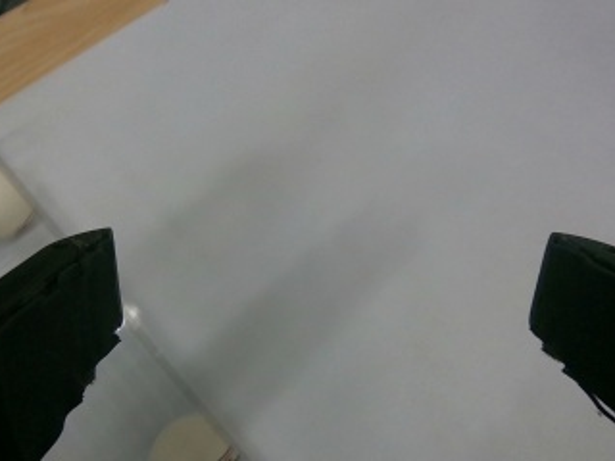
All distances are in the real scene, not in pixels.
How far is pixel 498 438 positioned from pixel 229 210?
0.194m

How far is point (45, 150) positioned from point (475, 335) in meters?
0.286

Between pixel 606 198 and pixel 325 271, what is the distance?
19.2cm

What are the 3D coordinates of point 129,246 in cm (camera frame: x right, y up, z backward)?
(-10.5, -1.0, -24.0)

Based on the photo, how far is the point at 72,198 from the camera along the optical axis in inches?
9.75

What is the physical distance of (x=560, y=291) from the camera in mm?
82

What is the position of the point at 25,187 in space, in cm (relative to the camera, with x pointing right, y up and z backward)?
(-17.4, 2.7, -24.8)

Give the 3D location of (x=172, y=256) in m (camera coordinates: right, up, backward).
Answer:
(-0.080, -0.015, -0.241)

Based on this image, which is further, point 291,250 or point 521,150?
point 521,150

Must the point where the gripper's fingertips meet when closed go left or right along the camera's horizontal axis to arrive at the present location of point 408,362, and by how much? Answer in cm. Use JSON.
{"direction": "right", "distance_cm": 5.1}

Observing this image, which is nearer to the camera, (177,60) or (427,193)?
(427,193)

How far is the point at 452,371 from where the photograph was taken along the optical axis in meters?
0.232

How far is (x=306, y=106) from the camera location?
0.937ft

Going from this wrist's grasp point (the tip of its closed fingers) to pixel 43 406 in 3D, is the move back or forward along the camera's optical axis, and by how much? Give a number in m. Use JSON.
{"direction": "back", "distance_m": 0.052}

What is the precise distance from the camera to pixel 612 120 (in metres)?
0.302

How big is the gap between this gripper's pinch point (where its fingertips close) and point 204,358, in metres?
0.138

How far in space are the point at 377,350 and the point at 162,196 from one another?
0.156 m

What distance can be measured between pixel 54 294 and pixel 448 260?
0.228 meters

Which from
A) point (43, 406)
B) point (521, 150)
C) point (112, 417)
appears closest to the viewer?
point (43, 406)

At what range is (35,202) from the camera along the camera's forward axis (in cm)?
24.5

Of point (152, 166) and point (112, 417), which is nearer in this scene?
point (112, 417)

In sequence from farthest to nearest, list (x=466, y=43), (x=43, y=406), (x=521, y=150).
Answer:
1. (x=466, y=43)
2. (x=521, y=150)
3. (x=43, y=406)

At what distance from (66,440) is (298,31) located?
0.976 ft

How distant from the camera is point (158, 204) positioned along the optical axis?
25.1cm

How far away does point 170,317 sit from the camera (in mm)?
228

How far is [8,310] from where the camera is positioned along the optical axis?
2.25 inches

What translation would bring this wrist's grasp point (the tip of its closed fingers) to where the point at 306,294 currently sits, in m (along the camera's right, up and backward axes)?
(-0.005, -0.029, -0.126)
